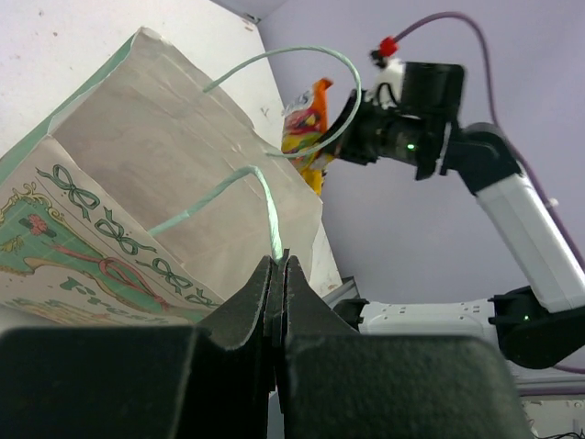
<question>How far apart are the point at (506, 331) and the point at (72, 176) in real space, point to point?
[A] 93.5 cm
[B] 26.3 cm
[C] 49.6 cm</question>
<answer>[C] 49.6 cm</answer>
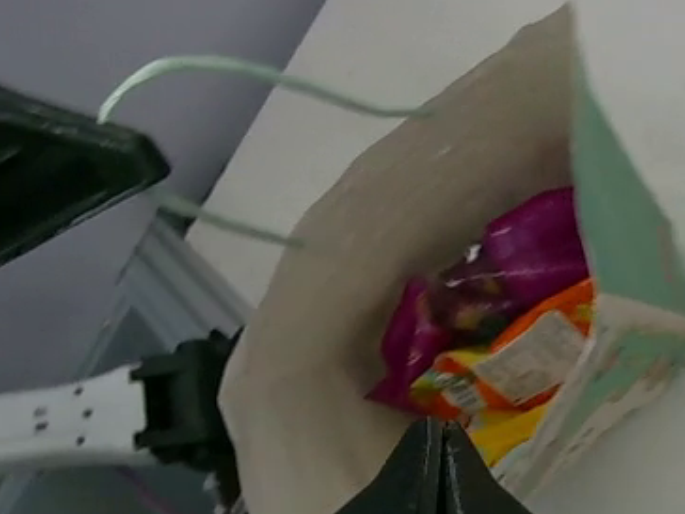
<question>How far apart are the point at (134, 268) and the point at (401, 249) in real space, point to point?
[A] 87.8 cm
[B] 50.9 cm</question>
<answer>[B] 50.9 cm</answer>
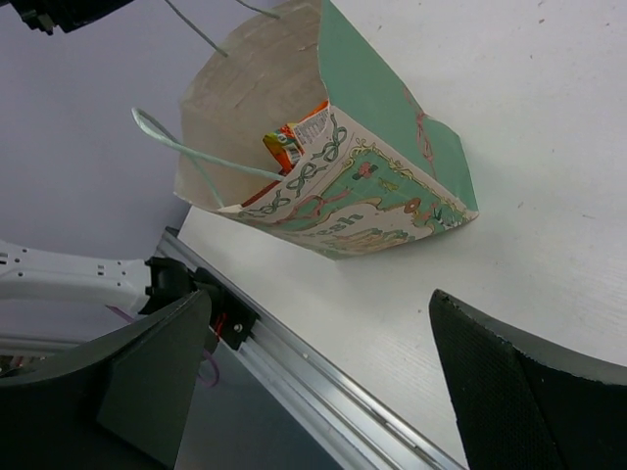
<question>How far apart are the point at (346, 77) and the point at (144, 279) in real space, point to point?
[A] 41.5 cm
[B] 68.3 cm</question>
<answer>[A] 41.5 cm</answer>
